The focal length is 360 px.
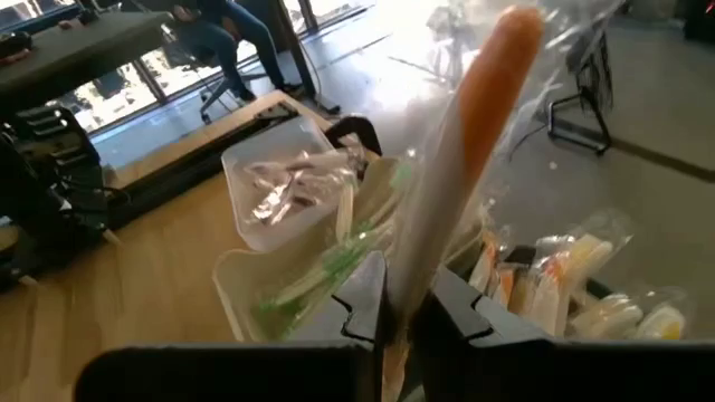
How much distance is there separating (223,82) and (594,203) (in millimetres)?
2747

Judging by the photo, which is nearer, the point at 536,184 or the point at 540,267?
the point at 540,267

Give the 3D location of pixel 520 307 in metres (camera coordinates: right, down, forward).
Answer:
(0.088, 0.061, 0.207)

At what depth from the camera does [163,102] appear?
318.0 centimetres

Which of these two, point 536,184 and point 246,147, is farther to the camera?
point 536,184

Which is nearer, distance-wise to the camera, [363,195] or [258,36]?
[363,195]

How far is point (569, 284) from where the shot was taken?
7.77 inches

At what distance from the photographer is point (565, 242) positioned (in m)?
0.209

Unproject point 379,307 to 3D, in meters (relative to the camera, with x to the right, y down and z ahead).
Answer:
(0.003, 0.021, 0.070)

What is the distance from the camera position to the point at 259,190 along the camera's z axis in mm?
395

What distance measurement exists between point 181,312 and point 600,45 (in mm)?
1860

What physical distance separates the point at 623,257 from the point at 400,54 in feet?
6.958

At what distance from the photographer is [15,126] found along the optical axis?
0.911 feet

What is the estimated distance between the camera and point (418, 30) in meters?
3.022

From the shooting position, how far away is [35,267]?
1.532ft

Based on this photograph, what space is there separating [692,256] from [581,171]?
500mm

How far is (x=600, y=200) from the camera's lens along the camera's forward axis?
4.673 feet
